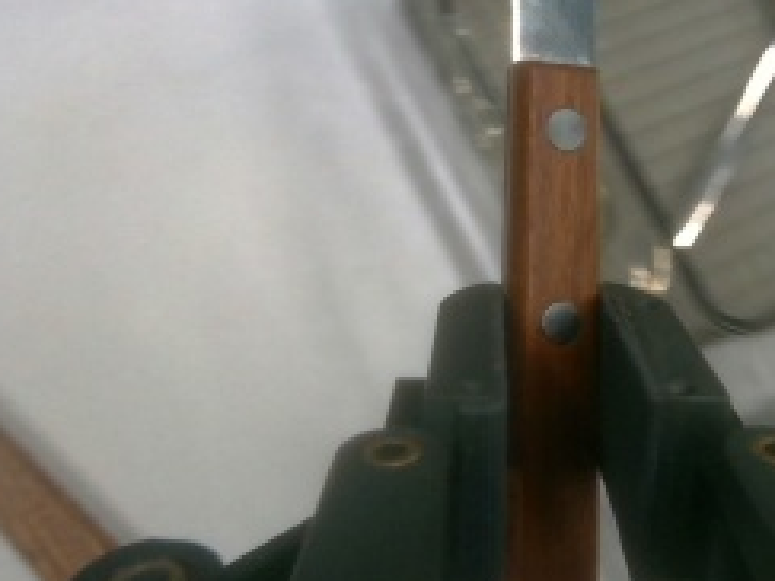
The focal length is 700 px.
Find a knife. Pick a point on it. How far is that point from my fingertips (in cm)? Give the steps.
Where the fingertips would meet: at (541, 334), depth ≈ 11.2 cm
Knife: at (550, 199), depth ≈ 8.7 cm
Ahead = object depth − fingertip depth = 8.7 − 11.2 = -2.5 cm
Right of the fingertips ≈ -0.1 cm
Down from the fingertips ≈ -1.8 cm
Total distance = √(ahead² + right² + down²) = √((-2.5)² + (-0.1)² + (-1.8)²) = 3.1 cm
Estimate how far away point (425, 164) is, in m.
0.217
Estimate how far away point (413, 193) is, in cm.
21.4
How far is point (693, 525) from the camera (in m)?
0.072
